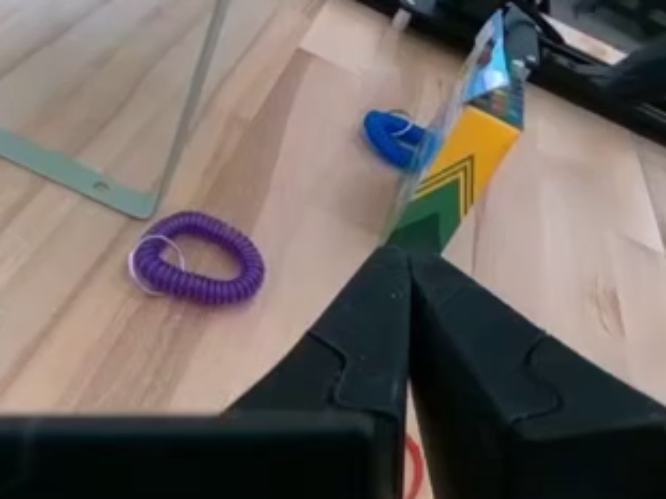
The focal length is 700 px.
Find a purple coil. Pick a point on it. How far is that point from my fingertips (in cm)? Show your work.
Where the fingertips would meet: at (408, 286), depth ≈ 11.0 cm
Purple coil: at (189, 285), depth ≈ 27.9 cm
Ahead = object depth - fingertip depth = 27.9 - 11.0 = 16.9 cm
Right of the fingertips ≈ -7.2 cm
Down from the fingertips ≈ 3.0 cm
Distance = sqrt(ahead^2 + right^2 + down^2) = sqrt(16.9^2 + (-7.2)^2 + 3.0^2) = 18.6 cm
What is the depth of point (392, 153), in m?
0.409
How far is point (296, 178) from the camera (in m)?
0.366
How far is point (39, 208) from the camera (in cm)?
28.7
